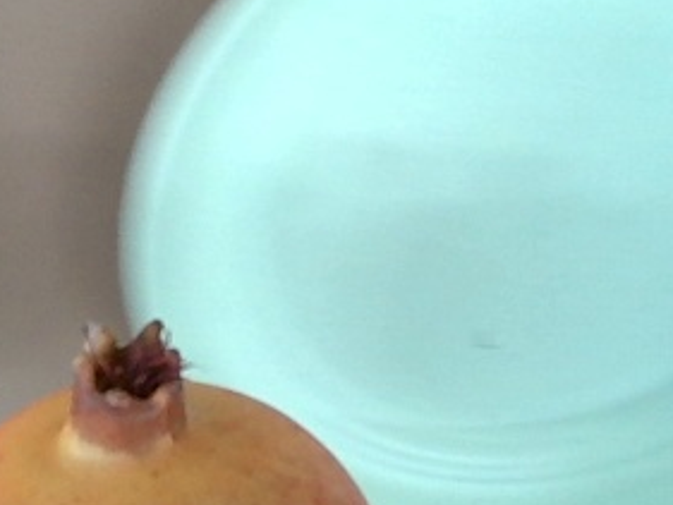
For this image, determine the depth of the smooth pale green plate near (573, 168).
around 261 mm
Tell me how far into the scene the point at (211, 336) sits, measured from the camera.
around 269 mm
Estimate depth: the point at (13, 154).
around 249 mm
how far the point at (209, 288) from the point at (147, 317)
around 20 mm
What is the distance between the camera and the point at (147, 317)?
around 253 mm
How far away does the point at (80, 192) sit from the point where this was shot?
around 257 mm
The point at (209, 288) is how far from the camera?
around 262 mm
